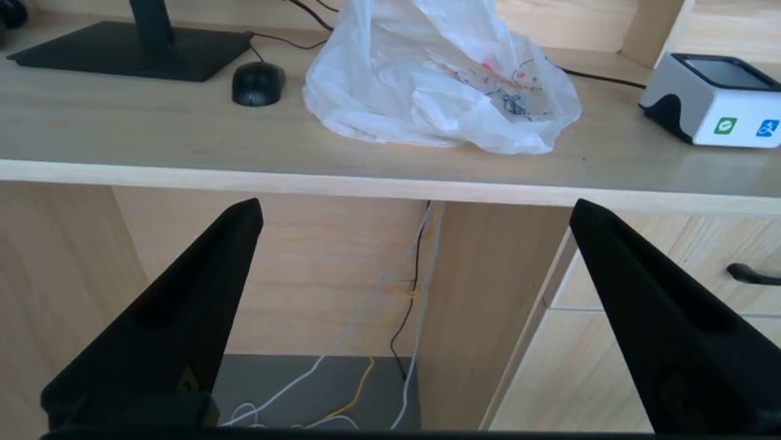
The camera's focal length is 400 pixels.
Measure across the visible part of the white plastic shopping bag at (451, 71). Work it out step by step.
Real size: about 29.1 cm
Edge pixels: (315, 59), (571, 83)
Size in pixels = sqrt((571 - 315)^2 + (83 - 59)^2) = 257 px
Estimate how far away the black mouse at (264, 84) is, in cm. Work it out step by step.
Real size: about 5.3 cm
Edge pixels: (232, 84), (283, 84)
Size in pixels = 283 - 232 = 51 px
Distance from the camera = focal length * real size / size in pixels = 400 * 5.3 / 51 = 41.6 cm
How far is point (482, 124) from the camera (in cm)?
30.6
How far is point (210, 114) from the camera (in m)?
0.393
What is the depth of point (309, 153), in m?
0.340
